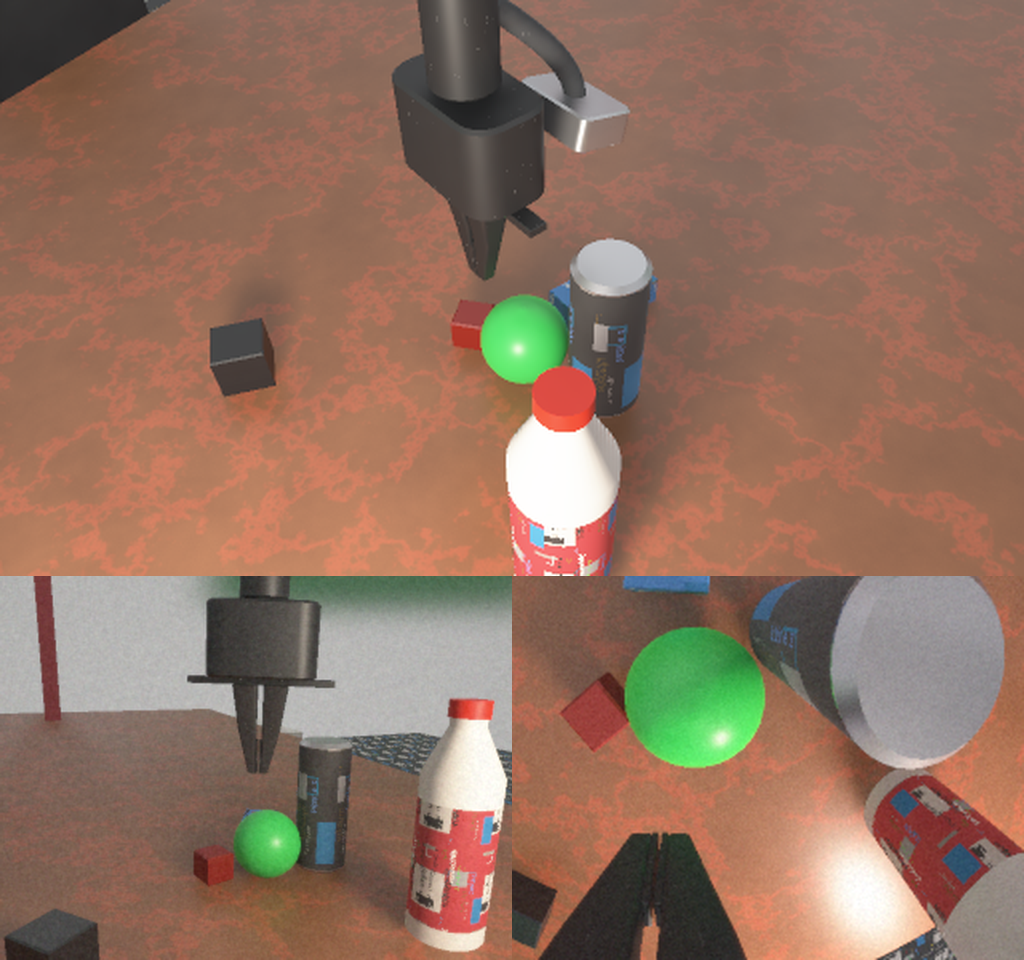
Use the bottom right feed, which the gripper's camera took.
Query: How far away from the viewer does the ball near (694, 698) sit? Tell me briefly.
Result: Approximately 134 millimeters.
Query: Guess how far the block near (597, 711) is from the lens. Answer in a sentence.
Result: That's 165 millimeters.
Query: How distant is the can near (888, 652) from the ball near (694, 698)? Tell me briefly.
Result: About 83 millimeters apart.
